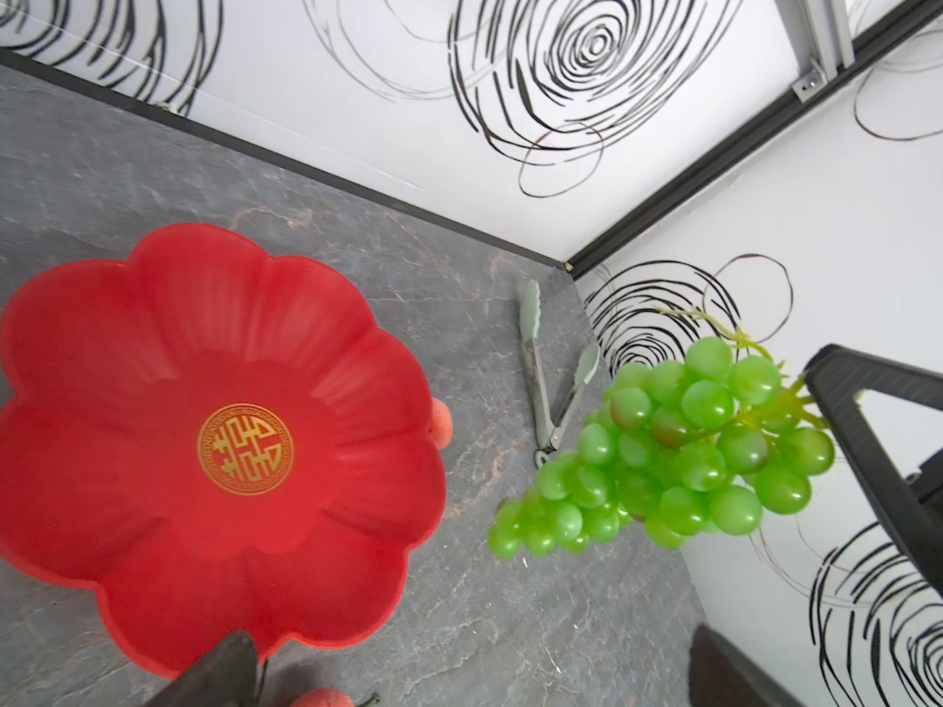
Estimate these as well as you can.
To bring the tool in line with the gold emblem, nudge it left.
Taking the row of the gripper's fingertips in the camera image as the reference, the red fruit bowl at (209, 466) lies above it.
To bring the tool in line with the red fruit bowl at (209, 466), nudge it left.
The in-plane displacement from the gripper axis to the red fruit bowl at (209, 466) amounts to 6.4 inches to the left and 3.3 inches down.
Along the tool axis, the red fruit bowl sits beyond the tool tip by 6.8 inches.
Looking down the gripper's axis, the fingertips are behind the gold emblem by 7.6 inches.
